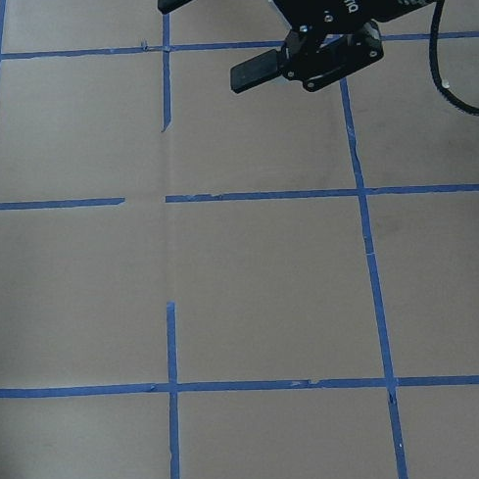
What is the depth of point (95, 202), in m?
0.889
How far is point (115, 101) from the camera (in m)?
0.950
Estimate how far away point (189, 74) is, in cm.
95.7
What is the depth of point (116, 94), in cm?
95.4
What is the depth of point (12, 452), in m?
0.766
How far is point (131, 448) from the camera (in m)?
0.762
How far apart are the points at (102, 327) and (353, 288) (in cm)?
30.5
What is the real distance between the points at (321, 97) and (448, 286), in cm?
29.9
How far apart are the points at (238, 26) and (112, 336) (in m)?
0.482
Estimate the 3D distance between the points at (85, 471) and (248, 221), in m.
0.354
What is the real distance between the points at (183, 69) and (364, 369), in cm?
46.8
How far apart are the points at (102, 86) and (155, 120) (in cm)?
9.3
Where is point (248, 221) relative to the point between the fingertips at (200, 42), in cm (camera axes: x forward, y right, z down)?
39.3, 8.7, 13.1
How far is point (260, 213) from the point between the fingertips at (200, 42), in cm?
42.5
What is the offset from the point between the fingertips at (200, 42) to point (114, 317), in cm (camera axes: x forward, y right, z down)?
35.1, -8.0, 24.6
